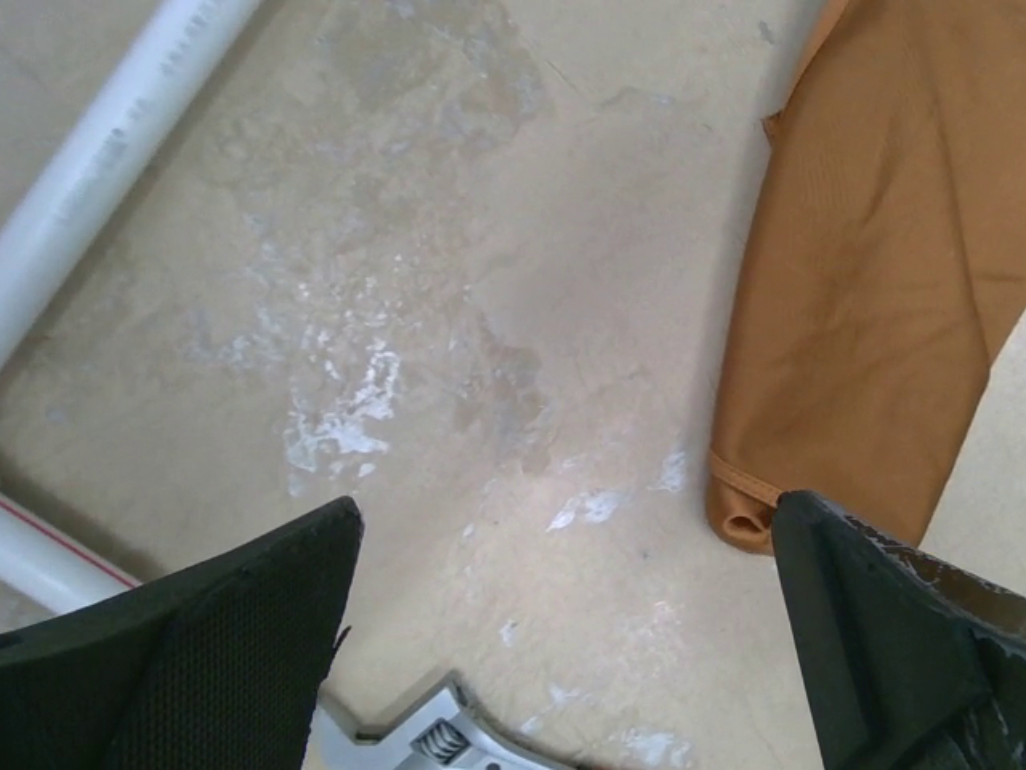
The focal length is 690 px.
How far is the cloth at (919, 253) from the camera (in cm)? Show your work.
Real span ≈ 12.8 cm
Endpoints: (766, 173), (1023, 307)
Span in pixels = √((1023 − 766)² + (307 − 173)²) = 290 px
Depth = focal length × real span ÷ span in pixels = 690 × 12.8 ÷ 290 = 30.5 cm
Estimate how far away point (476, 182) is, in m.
0.293
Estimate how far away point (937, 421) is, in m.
0.295
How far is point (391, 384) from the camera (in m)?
0.302
